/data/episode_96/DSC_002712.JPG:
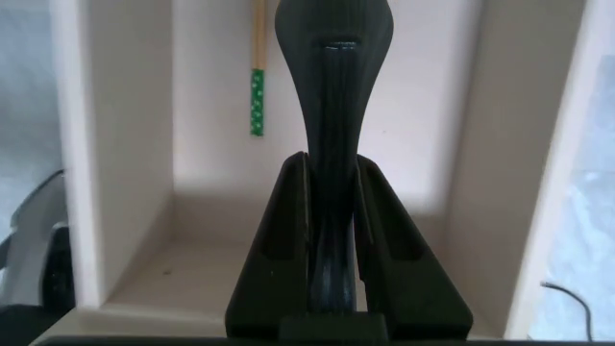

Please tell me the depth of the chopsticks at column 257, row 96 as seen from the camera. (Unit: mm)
352 millimetres.
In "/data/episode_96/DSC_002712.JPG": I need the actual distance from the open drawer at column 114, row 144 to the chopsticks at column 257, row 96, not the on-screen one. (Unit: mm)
154 millimetres.
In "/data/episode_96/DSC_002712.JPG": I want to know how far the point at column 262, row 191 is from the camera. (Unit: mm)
385 millimetres.
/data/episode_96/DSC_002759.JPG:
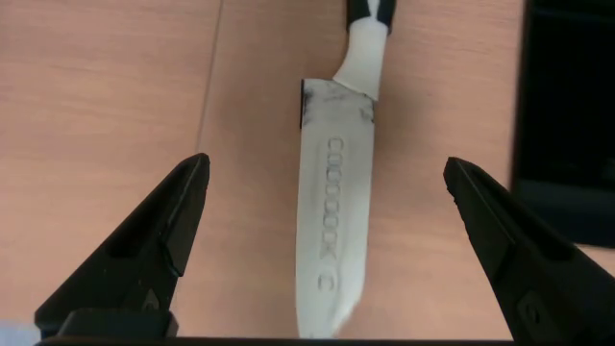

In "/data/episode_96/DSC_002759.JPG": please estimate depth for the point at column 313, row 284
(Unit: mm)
181 millimetres.
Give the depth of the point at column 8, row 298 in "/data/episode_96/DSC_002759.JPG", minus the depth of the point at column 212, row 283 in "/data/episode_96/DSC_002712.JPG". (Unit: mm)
-111 millimetres.
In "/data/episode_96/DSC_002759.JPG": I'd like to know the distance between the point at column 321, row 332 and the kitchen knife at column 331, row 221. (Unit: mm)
63 millimetres.
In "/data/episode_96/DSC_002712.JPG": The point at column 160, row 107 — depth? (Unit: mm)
327 millimetres.
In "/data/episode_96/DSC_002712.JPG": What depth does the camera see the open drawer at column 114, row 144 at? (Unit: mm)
256 millimetres.
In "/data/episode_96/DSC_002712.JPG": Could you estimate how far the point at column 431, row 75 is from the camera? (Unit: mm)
353 millimetres.
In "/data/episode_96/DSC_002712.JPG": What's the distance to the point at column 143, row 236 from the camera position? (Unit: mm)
310 millimetres.
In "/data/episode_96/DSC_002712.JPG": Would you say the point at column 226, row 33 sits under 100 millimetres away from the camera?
Nope.
